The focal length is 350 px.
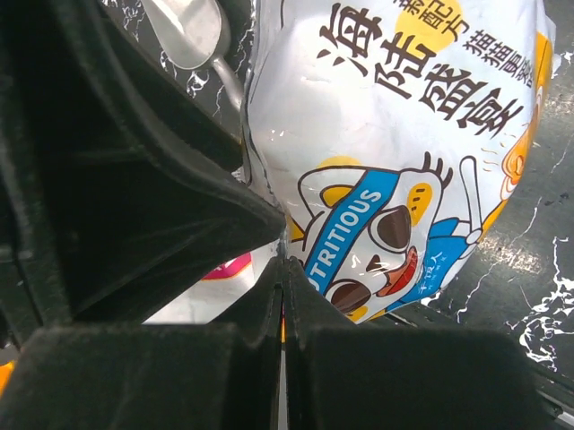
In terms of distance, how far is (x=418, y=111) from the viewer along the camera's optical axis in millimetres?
156

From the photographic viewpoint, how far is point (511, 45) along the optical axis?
0.146 metres

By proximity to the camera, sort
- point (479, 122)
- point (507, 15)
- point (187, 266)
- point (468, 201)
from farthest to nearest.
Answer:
1. point (468, 201)
2. point (479, 122)
3. point (507, 15)
4. point (187, 266)

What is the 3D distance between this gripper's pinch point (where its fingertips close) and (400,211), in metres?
0.062

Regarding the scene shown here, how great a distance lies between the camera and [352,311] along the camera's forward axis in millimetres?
190

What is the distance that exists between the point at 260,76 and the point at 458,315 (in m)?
0.340

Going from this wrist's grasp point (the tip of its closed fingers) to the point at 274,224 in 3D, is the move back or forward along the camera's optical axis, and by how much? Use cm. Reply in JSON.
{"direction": "back", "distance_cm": 2.5}

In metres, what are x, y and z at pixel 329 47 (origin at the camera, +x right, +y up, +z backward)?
(0.017, 0.067, -0.137)

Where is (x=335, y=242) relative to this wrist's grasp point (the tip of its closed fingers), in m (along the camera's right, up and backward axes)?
(0.025, 0.008, -0.022)

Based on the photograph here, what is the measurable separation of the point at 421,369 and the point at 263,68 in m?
0.133

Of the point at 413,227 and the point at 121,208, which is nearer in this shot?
the point at 121,208

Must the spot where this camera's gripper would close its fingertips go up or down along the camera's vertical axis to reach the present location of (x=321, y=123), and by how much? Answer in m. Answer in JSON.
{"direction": "up", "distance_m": 0.059}

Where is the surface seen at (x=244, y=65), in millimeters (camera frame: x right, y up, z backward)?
(-48, 171, -392)

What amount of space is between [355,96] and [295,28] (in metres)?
0.035

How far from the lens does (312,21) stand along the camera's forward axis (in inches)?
5.27

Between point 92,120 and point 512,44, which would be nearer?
point 92,120

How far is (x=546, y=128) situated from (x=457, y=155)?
194 millimetres

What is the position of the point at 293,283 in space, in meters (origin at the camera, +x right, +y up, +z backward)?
(0.002, -0.020, -0.110)

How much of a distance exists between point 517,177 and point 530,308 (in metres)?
0.211

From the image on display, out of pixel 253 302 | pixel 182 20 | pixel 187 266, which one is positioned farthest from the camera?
pixel 182 20

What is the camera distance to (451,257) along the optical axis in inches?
8.42

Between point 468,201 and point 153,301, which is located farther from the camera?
point 468,201

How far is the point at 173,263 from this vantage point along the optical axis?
4.34 inches

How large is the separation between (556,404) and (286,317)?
1.375 ft

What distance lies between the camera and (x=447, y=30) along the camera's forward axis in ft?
0.455

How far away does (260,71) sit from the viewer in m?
0.141

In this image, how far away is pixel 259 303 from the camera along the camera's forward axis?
93 mm
